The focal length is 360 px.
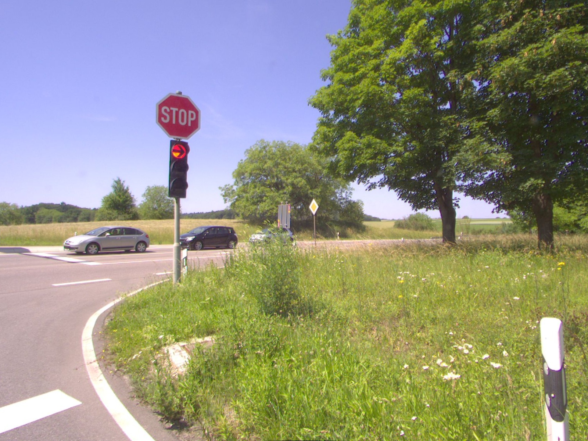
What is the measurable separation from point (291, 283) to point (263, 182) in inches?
1774

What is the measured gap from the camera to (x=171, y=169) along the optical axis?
24.3ft

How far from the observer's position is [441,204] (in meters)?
15.4

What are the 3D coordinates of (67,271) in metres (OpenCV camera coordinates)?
(-7.77, 1.67, 12.63)

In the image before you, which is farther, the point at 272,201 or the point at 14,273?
the point at 272,201

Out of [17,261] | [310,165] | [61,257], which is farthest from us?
[310,165]

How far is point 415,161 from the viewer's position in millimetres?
13650

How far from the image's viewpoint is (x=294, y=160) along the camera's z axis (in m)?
50.8

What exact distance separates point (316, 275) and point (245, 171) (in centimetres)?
4388

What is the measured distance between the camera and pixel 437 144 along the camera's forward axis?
12314mm

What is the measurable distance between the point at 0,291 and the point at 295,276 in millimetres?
7940

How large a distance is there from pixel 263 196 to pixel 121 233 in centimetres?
3100

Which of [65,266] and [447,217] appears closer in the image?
[65,266]

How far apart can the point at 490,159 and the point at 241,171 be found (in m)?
42.7

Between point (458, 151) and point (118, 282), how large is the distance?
11.7 meters

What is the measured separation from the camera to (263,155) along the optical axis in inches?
1967

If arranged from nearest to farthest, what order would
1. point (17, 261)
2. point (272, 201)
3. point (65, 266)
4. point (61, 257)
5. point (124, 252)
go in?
point (65, 266)
point (17, 261)
point (61, 257)
point (124, 252)
point (272, 201)

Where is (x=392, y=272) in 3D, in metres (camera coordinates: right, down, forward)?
(1.94, 0.98, 7.02)

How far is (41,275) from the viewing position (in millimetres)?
11630

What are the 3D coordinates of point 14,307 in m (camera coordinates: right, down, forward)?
(-5.47, 1.63, 7.23)

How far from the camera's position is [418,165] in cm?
1371

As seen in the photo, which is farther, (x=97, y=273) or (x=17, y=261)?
(x=17, y=261)

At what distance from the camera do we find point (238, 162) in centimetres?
5481
